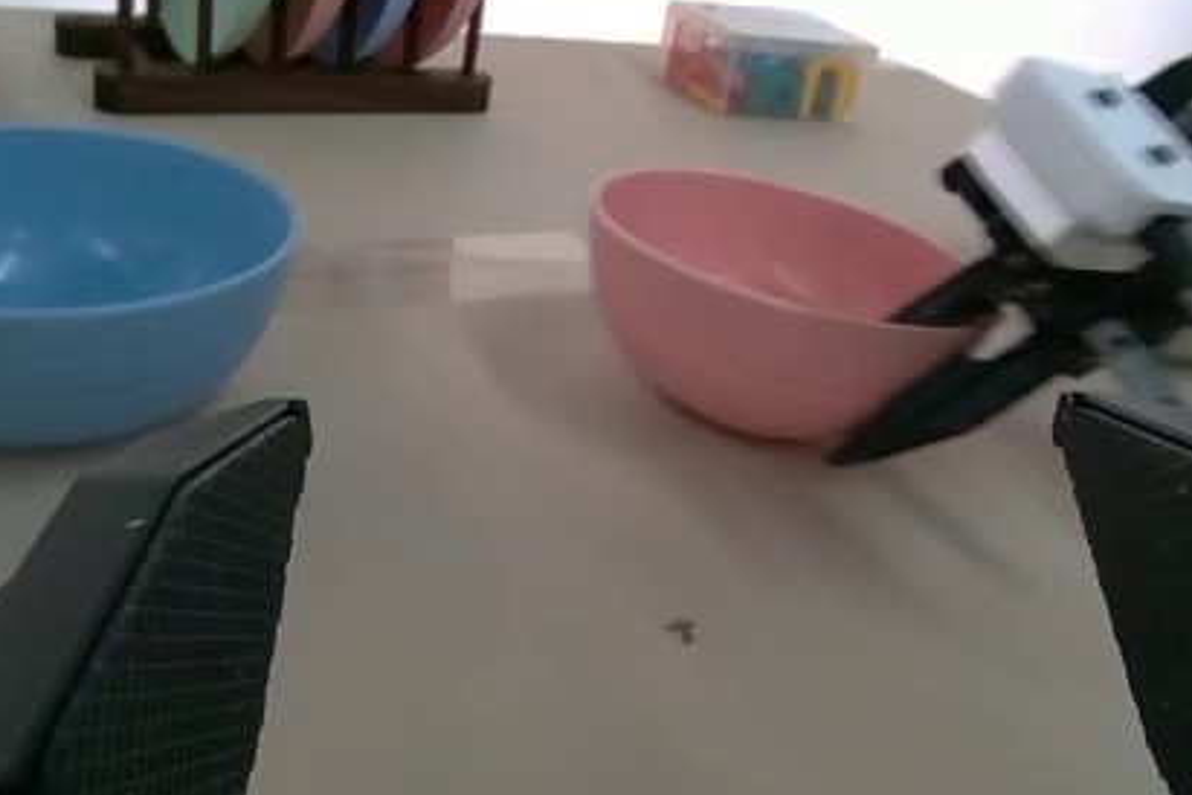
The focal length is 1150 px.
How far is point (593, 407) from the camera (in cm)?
36.4
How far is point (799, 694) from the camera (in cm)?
25.9
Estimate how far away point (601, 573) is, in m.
0.289
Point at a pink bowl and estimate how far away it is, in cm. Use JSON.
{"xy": [767, 256], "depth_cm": 42.8}
